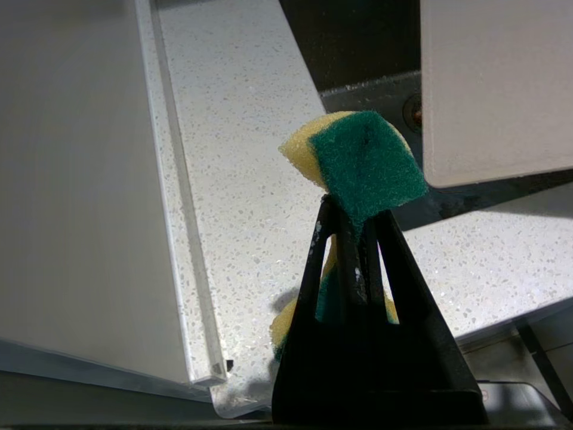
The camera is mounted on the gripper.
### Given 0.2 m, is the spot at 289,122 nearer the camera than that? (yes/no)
No

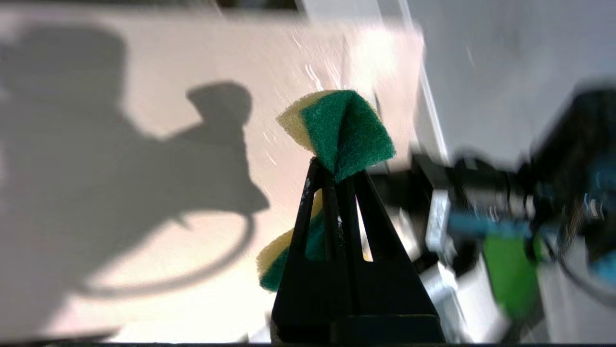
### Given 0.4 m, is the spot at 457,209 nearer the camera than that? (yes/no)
Yes

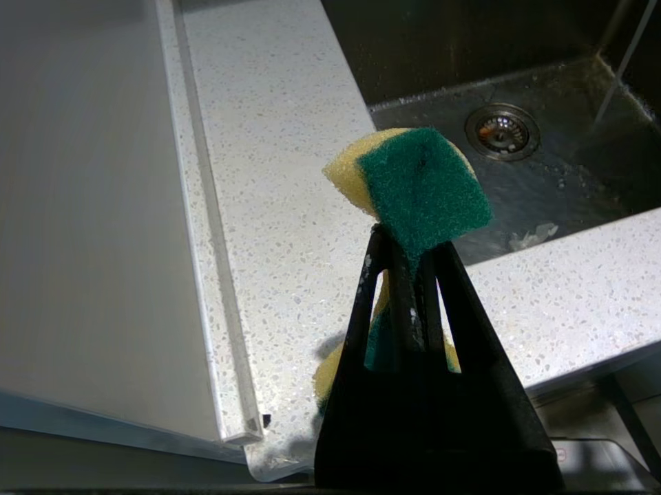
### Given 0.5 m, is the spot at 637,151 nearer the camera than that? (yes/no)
No

